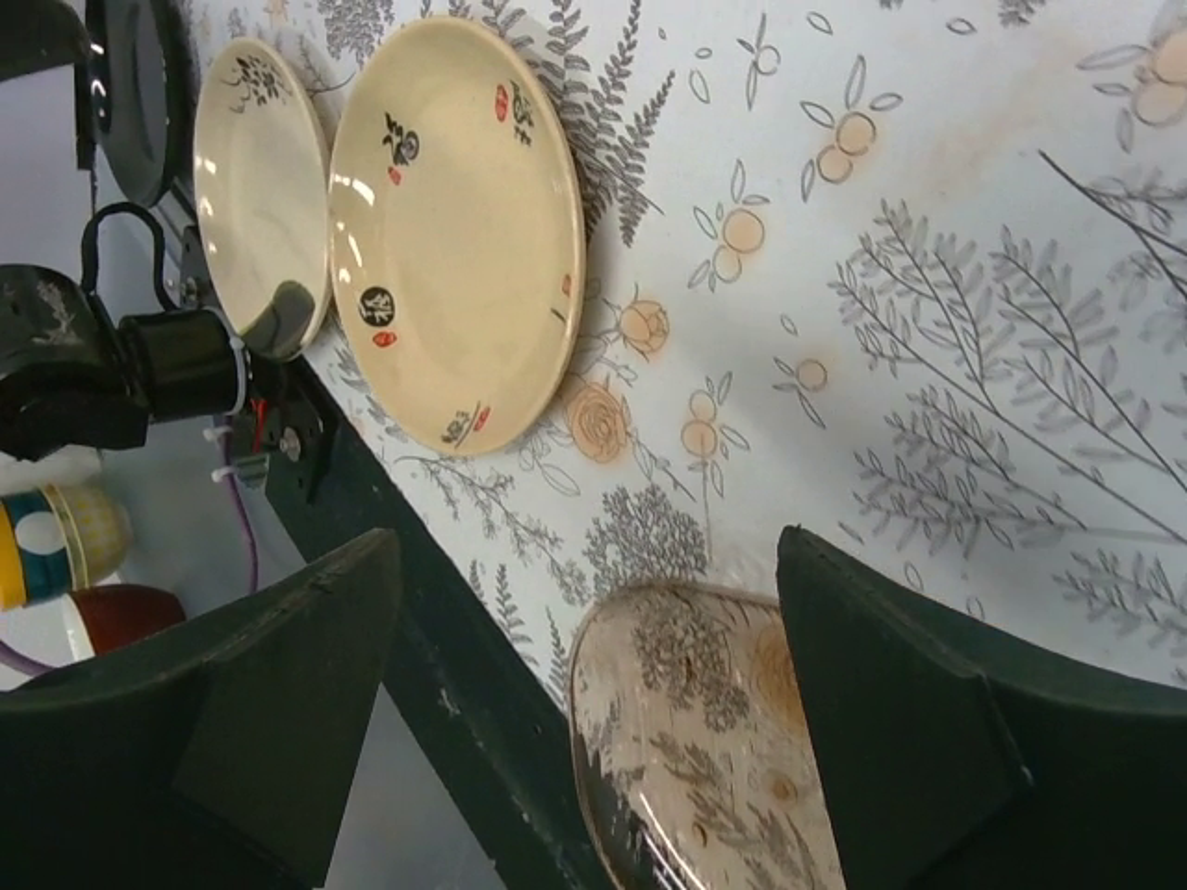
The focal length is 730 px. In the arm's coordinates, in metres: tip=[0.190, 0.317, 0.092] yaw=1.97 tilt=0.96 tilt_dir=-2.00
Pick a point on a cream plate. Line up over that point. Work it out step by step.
Cream plate: pixel (262, 156)
Where the gripper would land: (781, 477)
Error right in the picture ≈ -0.300 m
Error up in the picture ≈ 0.118 m
Picture right, in the arm's axes = (cos(yaw), sin(yaw)) = (cos(1.97), sin(1.97)) = (-0.389, 0.921)
Picture up, in the arm's axes = (-sin(yaw), cos(yaw)) = (-0.921, -0.389)
Move = error right × picture right + error up × picture up = -0.300 × (-0.389, 0.921) + 0.118 × (-0.921, -0.389) = (0.008, -0.322) m
Target = tip + move = (0.190, 0.317) + (0.008, -0.322) = (0.198, -0.005) m
Distance to move = √(0.008² + (-0.322)²) = 0.322 m
Lined up before the move (within 0.02 m)? 0.322 ≥ 0.02, so no
